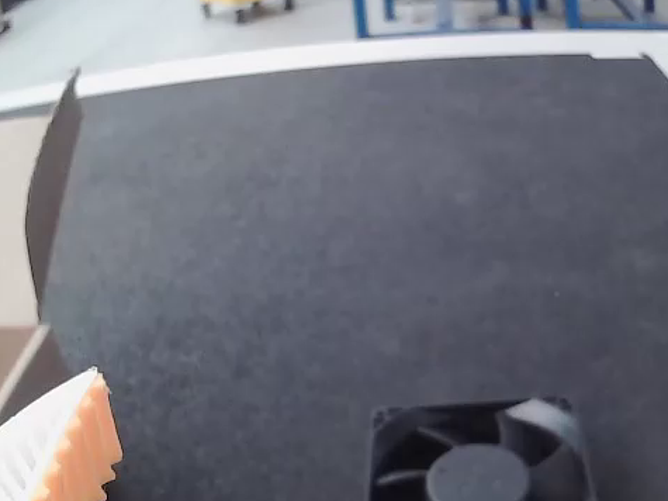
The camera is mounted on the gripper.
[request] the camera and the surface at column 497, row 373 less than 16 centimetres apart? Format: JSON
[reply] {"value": false}
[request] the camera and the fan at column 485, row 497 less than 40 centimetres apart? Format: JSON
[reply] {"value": true}
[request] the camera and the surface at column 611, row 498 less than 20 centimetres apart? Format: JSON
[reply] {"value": false}
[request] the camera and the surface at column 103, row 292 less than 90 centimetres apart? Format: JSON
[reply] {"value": true}
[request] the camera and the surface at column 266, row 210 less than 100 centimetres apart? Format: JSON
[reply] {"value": true}
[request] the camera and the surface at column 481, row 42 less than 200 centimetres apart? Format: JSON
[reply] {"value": true}
